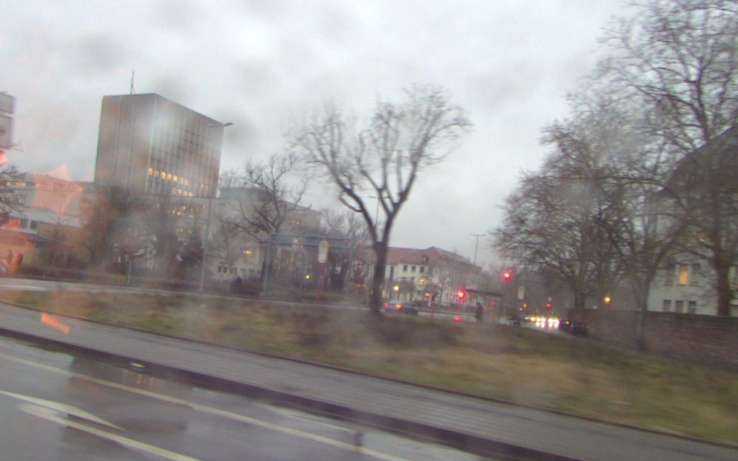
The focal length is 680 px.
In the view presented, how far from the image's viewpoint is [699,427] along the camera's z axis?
10979mm

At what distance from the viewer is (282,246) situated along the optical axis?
77.9 metres

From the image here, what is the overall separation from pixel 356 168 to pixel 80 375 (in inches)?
885

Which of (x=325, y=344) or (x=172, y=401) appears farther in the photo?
(x=325, y=344)

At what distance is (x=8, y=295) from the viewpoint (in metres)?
19.1

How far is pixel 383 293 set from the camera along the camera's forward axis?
31.0 meters

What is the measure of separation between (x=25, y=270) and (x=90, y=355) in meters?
6.53

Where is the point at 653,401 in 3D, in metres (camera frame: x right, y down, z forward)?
(4.95, 2.92, 12.20)

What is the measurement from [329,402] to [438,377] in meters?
3.75

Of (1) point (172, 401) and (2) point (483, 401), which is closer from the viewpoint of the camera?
(1) point (172, 401)

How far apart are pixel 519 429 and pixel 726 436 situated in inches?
142

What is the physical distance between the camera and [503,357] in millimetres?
17069

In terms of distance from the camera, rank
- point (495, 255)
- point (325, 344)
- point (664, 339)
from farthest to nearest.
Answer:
point (495, 255) > point (664, 339) > point (325, 344)

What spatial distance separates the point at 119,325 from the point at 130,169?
4.38m

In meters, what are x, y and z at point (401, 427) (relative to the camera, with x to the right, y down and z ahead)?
(0.42, 2.49, 8.77)

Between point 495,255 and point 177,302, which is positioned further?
point 495,255

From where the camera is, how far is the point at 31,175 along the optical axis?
16537 mm

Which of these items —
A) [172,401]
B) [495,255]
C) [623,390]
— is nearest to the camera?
[172,401]

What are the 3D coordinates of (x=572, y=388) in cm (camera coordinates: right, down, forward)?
(370, 280, 1264)

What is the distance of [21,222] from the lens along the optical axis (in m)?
16.4

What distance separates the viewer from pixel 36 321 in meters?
14.3

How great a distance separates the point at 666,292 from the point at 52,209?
67801mm

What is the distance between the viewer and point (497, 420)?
9742mm
